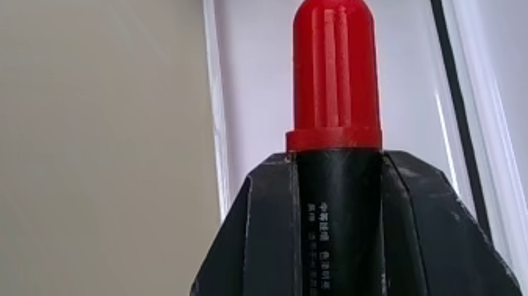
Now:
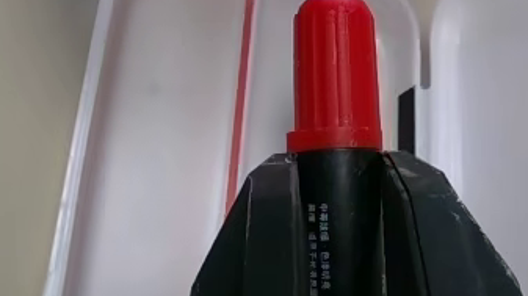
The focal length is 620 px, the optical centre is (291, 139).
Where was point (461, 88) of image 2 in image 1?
out of view
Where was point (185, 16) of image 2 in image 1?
out of view
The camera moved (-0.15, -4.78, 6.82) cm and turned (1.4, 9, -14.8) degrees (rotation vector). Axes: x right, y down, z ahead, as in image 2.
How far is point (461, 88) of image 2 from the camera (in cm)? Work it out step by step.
Match in image 1: out of view, so can't triangulate
Depth ≈ 15.4 cm
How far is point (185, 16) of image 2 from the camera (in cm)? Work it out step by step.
Match in image 1: out of view, so can't triangulate
Depth ≈ 16.0 cm
